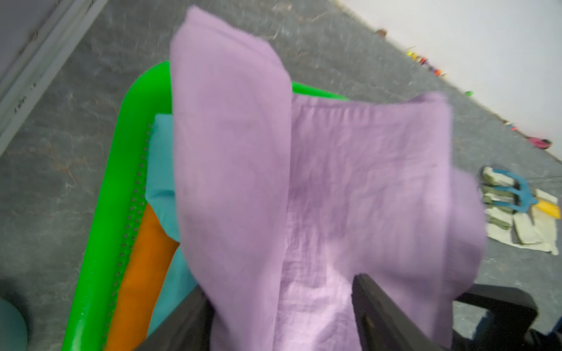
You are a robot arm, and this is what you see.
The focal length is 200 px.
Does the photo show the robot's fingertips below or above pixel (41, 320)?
Above
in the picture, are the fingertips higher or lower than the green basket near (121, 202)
Lower
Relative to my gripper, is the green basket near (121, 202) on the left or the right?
left
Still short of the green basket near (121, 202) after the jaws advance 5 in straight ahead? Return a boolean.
False
